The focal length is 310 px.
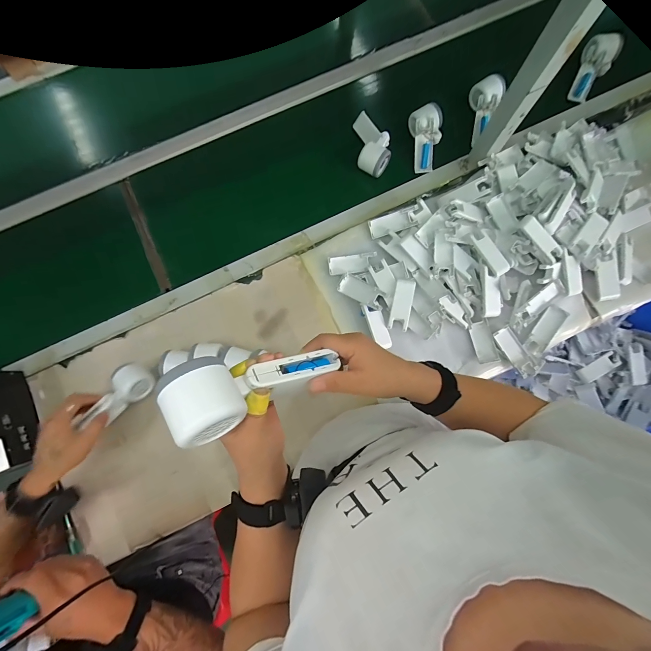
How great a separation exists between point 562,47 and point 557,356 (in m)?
0.648

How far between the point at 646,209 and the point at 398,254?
0.498 meters

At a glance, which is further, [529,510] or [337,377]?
[337,377]

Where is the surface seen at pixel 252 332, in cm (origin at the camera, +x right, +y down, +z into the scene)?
(-15.3, 1.5, 64.8)

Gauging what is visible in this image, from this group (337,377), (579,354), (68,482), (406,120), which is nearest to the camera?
(337,377)

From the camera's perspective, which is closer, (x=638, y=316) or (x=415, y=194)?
(x=415, y=194)

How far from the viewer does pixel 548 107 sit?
66.7 cm

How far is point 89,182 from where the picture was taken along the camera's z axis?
699mm

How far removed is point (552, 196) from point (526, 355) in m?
0.307

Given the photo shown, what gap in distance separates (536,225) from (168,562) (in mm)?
1047

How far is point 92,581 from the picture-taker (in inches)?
17.28

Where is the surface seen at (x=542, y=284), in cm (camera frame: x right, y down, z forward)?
(42.8, -8.1, 60.5)

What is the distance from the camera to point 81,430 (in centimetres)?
52.6

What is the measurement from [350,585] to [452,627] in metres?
0.067

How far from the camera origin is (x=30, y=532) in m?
0.511

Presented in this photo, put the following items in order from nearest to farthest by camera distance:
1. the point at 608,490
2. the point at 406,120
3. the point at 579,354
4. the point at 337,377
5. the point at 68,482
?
the point at 608,490 < the point at 337,377 < the point at 68,482 < the point at 406,120 < the point at 579,354

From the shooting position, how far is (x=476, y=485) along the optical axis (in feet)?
0.772

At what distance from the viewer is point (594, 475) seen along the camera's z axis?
0.703 feet

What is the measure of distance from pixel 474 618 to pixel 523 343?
55.8 cm

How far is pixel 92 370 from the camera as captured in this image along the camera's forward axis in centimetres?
62.2

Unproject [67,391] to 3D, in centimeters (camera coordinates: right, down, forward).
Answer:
(-52.2, 13.4, 62.1)

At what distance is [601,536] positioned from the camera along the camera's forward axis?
0.182 metres

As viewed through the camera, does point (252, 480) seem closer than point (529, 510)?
No
